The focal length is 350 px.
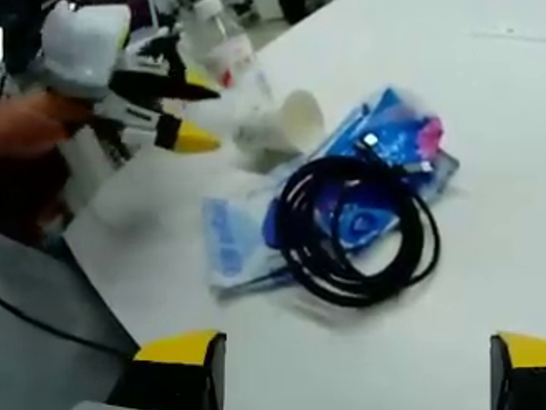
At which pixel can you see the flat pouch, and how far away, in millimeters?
(235, 237), 305 millimeters

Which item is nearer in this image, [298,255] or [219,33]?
[298,255]

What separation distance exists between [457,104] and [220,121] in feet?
1.110

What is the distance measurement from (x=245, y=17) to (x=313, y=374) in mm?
4323

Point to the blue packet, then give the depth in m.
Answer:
(392, 133), 0.279 m

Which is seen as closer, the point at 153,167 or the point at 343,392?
the point at 343,392

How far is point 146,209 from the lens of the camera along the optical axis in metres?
0.434

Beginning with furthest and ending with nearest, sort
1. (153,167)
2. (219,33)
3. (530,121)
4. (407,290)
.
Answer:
(153,167)
(219,33)
(530,121)
(407,290)

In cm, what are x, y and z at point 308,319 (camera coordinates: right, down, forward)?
(2.2, 8.1, 23.6)

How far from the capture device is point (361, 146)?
262mm

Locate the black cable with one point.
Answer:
(358, 222)

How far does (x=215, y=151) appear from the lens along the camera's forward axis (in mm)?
458

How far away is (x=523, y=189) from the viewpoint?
221 millimetres

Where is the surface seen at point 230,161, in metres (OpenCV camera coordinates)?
(-0.052, -0.052, 0.425)

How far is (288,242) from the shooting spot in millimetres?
234

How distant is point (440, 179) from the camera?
0.248m

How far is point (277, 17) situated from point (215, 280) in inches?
147.81

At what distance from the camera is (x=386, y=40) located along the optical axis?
0.511 meters

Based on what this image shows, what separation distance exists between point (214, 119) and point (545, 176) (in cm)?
45.9

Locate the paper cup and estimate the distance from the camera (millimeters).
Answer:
(280, 126), 328 millimeters

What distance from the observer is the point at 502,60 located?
1.139 ft

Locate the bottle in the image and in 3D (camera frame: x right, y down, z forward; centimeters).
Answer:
[220, 57], at (-6.9, -17.6, 39.7)
